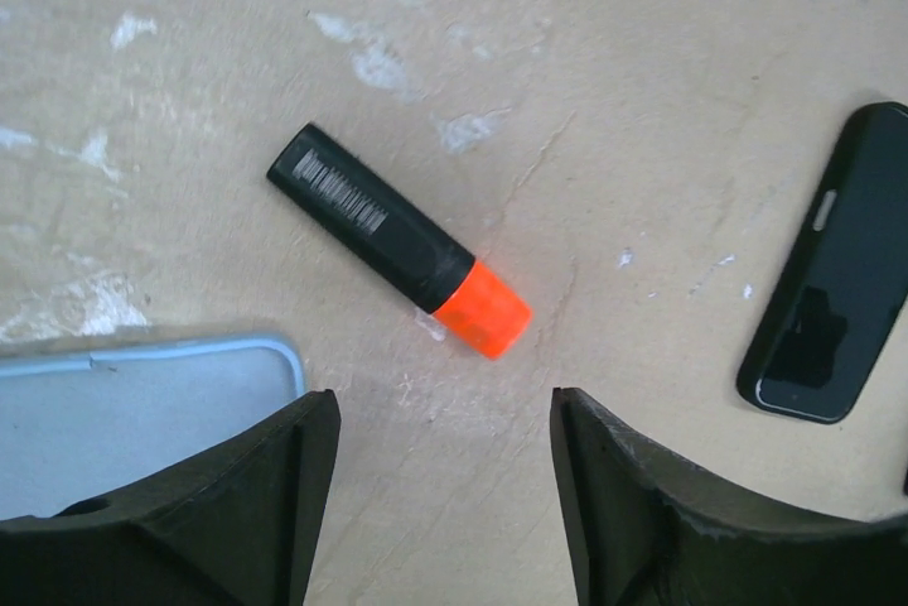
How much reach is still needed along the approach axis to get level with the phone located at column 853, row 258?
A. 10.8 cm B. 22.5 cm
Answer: A
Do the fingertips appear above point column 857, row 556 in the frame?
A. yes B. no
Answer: A
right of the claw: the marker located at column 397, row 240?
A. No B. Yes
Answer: A
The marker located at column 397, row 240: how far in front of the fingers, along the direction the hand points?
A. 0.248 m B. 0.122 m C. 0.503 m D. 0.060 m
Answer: D
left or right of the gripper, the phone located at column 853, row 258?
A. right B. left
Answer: A
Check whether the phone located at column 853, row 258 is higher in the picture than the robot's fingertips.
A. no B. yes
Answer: B
